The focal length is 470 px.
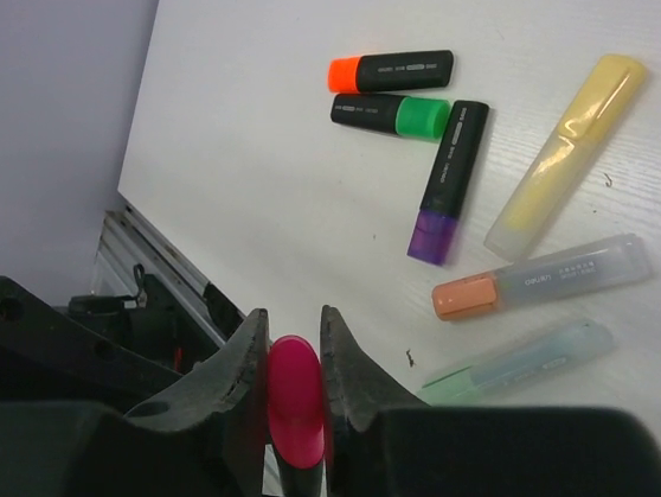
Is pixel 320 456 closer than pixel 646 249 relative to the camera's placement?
Yes

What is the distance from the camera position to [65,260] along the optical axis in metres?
0.73

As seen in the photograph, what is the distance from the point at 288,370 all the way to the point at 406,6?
30.9 centimetres

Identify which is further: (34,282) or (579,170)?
(34,282)

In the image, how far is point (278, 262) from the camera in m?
0.43

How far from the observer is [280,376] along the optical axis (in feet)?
0.42

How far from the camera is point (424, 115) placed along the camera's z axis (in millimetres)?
310

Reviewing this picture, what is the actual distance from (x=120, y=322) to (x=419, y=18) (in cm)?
39.4

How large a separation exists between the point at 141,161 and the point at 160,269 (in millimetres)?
173

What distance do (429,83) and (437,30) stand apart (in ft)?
0.13

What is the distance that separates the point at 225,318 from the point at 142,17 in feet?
1.52

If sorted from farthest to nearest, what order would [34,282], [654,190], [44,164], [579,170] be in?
[34,282] → [44,164] → [579,170] → [654,190]

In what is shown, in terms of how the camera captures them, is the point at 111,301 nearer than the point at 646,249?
No

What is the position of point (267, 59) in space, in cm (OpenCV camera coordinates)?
(-6.3, -18.6, 46.2)

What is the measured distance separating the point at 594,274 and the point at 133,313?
0.45 metres

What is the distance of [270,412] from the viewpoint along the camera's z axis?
12.6 centimetres

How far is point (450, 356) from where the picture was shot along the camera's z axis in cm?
30.5

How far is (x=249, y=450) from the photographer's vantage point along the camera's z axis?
0.09 meters

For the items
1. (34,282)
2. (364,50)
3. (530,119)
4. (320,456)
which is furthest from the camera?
(34,282)

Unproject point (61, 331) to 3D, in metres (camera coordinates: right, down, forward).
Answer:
(-0.090, 0.028, 0.151)

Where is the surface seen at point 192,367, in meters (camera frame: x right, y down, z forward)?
(-0.158, 0.136, 0.527)

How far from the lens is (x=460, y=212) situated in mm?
302

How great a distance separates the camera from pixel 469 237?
0.986 feet
